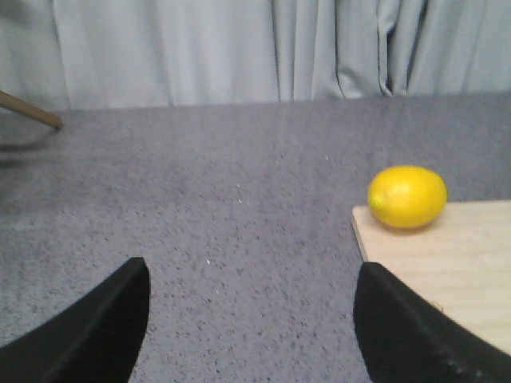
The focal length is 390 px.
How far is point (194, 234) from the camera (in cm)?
45.5
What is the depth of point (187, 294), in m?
0.389
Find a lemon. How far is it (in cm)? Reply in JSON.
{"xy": [407, 195], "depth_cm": 38.4}
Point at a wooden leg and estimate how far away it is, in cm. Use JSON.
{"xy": [9, 103], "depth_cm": 53.5}
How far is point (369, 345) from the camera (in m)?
0.104
